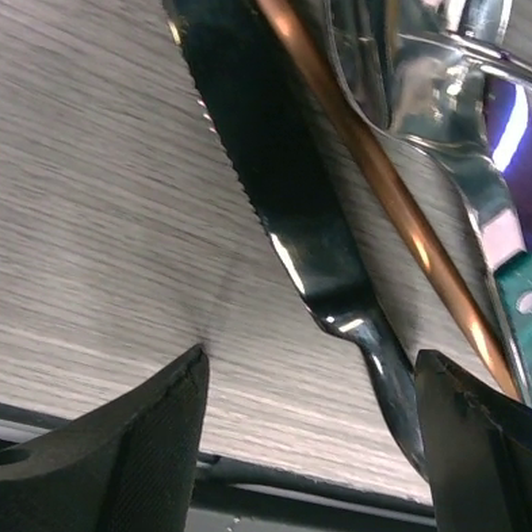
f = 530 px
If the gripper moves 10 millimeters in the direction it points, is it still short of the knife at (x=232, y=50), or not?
yes
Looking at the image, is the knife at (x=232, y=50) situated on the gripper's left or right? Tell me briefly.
The knife at (x=232, y=50) lies to the gripper's left.
